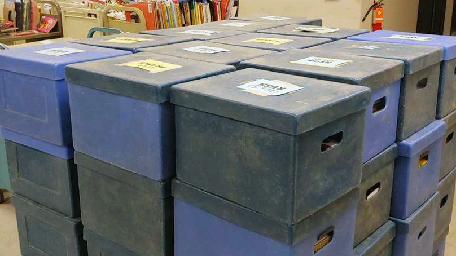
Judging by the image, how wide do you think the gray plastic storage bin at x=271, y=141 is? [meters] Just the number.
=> 0.35
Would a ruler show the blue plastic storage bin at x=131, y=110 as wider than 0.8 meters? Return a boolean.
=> False
